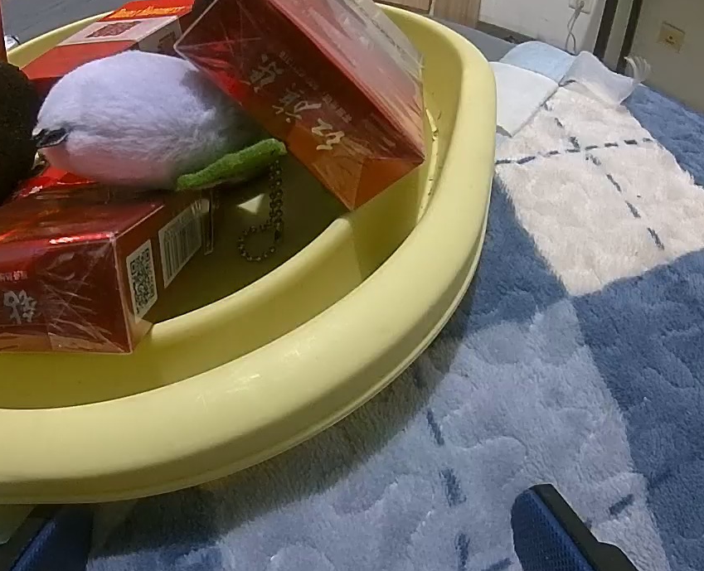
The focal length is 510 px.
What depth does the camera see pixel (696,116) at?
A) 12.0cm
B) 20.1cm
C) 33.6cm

B

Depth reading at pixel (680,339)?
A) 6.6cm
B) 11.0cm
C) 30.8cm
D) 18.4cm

B

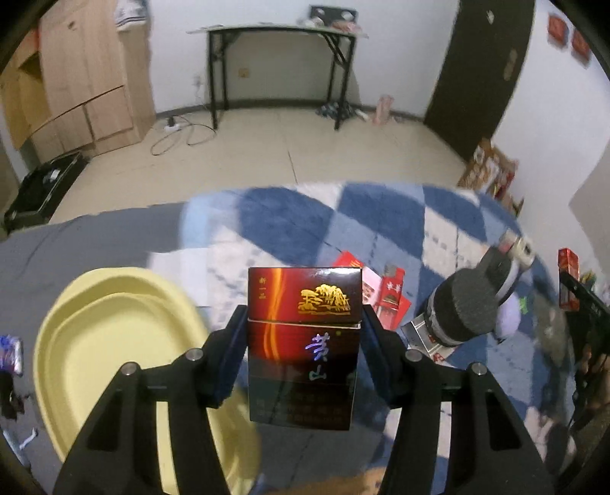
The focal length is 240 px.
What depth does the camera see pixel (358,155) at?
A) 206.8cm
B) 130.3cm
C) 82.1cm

B

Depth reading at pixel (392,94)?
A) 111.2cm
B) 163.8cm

B

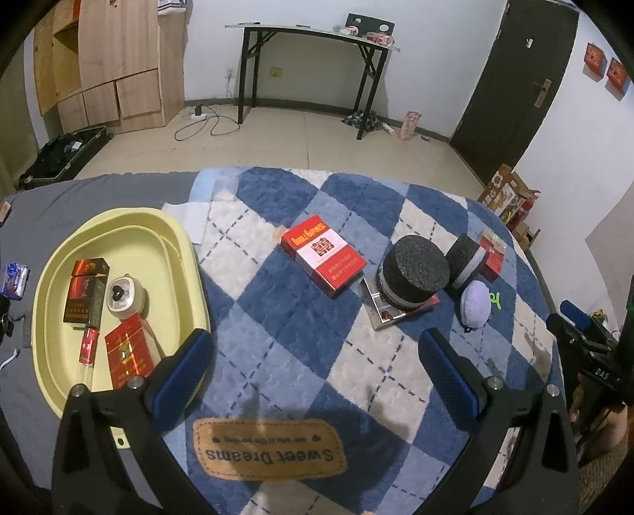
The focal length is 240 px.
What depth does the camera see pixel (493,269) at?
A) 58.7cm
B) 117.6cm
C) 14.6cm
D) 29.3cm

D

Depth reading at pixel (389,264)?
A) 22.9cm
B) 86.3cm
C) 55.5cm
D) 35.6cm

A

